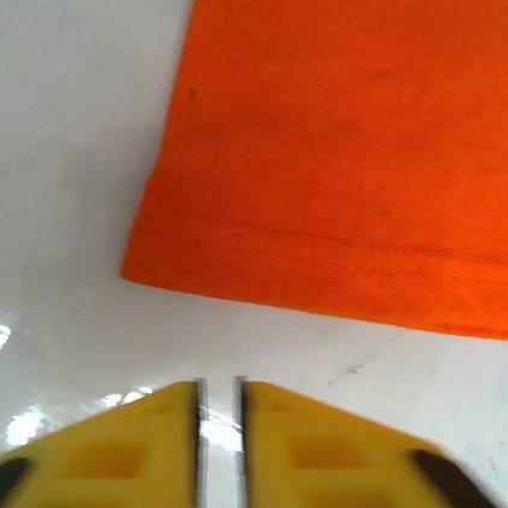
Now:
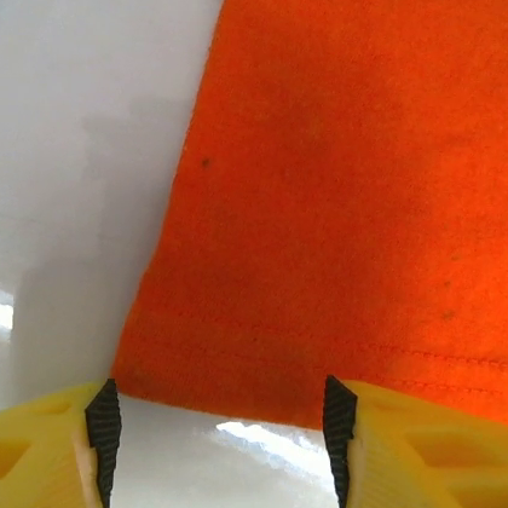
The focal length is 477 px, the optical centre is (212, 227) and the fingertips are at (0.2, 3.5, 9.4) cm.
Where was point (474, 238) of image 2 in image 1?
[403, 151]
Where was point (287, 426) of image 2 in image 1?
[264, 305]
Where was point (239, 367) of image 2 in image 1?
[226, 257]
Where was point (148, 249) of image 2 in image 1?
[148, 162]
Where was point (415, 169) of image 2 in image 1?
[354, 97]
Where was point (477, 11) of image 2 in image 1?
out of view
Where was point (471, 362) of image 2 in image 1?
[407, 251]
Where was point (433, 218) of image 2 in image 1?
[370, 135]
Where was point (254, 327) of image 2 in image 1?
[236, 224]
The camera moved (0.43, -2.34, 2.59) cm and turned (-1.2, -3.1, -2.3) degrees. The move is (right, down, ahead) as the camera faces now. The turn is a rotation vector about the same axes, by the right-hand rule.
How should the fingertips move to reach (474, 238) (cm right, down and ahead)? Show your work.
In image 1: (403, 151)
Lens distortion: small
With the camera's turn undone = (403, 151) rotated by (1.2, 3.1, 2.3) degrees = (438, 147)
Disparity in y = 147 - 238 = -91 px
Pixels from centre = 147 - 227 = -80 px
Depth = (focal length × move down - pixels from centre × move ahead) / disparity = (477 × (-2.34) - (-80) × 2.59) / (-91) = (-1116.18 - (-207.2)) / (-91) = -908.98 / (-91) = 10.0 cm
Right of the camera = (x - centre x) × depth / focal length = (474 - 212) × 10.0 / 477 = 5.5 cm
Down from the camera = (y - centre y) × depth / focal length = (238 - 227) × 10.0 / 477 = 0.2 cm
From the fingertips = (right, down, depth) - fingertips = (5.5, 0.2, 10.0) - (0.2, 3.5, 9.4) = (5.3, -3.3, 0.6) cm
Between the fingers? no
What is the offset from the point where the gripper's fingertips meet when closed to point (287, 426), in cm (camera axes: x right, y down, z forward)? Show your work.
In image 1: (264, 305)
Lens distortion: small
With the camera's turn undone = (264, 305) rotated by (1.2, 3.1, 2.3) degrees = (287, 298)
Disparity in y = 298 - 426 = -128 px
Pixels from centre = 298 - 227 = 71 px
Depth = (focal length × move down - pixels from centre × move ahead) / disparity = (477 × (-2.34) - 71 × 2.59) / (-128) = (-1116.18 - 183.89) / (-128) = -1300.07 / (-128) = 10.2 cm
Right of the camera = (x - centre x) × depth / focal length = (287 - 212) × 10.2 / 477 = 1.6 cm
Down from the camera = (y - centre y) × depth / focal length = (426 - 227) × 10.2 / 477 = 4.3 cm
From the fingertips = (right, down, depth) - fingertips = (1.6, 4.3, 10.2) - (0.2, 3.5, 9.4) = (1.4, 0.8, 0.8) cm
Between the fingers? maybe
